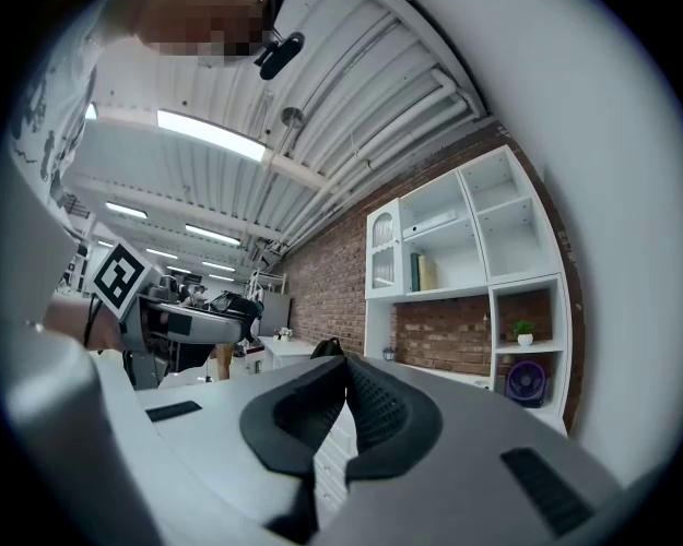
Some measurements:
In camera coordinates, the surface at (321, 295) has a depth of 2.28m.
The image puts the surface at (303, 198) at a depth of 2.57m.
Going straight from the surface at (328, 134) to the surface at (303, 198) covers 1.20m.
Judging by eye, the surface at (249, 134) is 1.46m from the camera.
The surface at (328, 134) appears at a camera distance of 1.52m.
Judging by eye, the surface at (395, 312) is 1.28m from the camera.
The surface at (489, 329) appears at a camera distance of 0.72m.
